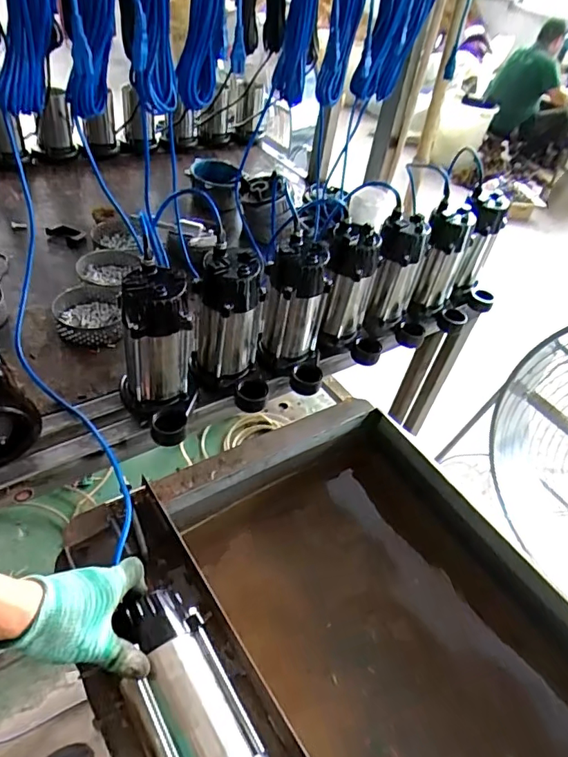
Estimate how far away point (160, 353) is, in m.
0.71
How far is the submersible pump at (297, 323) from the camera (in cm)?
88.8
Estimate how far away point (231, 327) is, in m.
0.78
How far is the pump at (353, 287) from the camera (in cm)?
97.0
